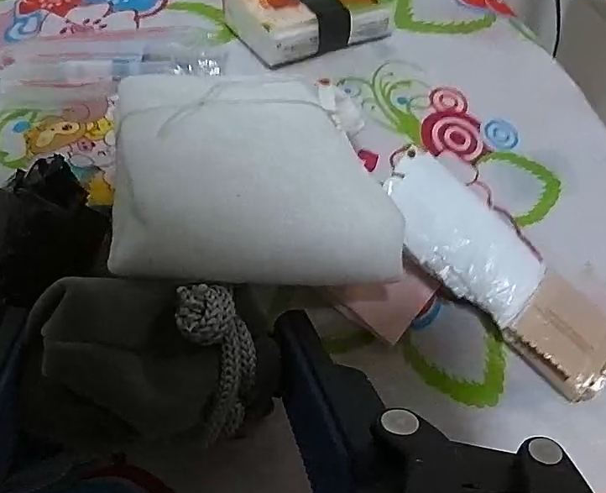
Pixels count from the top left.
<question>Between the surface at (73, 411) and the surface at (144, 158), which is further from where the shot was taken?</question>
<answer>surface at (144, 158)</answer>
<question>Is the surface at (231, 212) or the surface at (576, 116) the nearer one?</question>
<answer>surface at (231, 212)</answer>
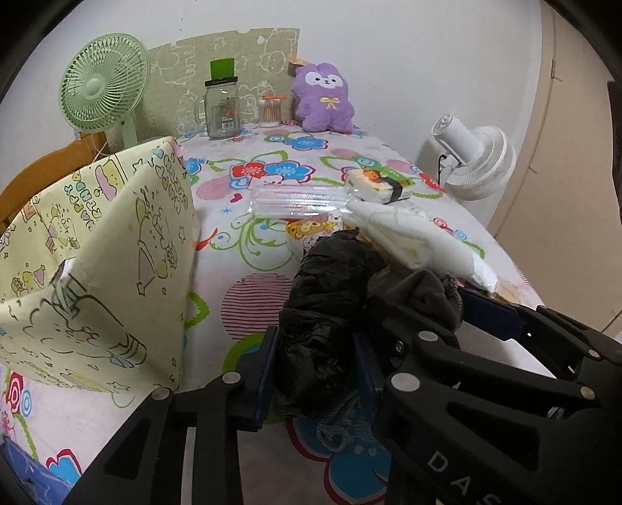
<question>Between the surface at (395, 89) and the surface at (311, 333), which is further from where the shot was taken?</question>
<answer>surface at (395, 89)</answer>
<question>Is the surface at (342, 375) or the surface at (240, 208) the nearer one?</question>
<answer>surface at (342, 375)</answer>
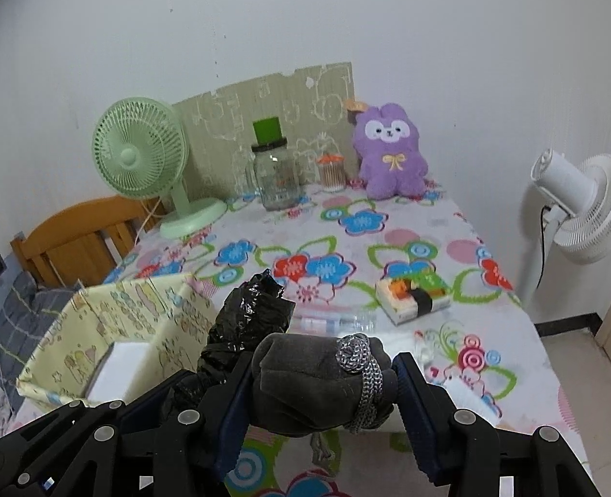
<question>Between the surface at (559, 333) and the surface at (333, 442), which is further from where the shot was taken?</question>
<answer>surface at (559, 333)</answer>
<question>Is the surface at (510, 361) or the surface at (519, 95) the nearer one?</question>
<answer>surface at (510, 361)</answer>
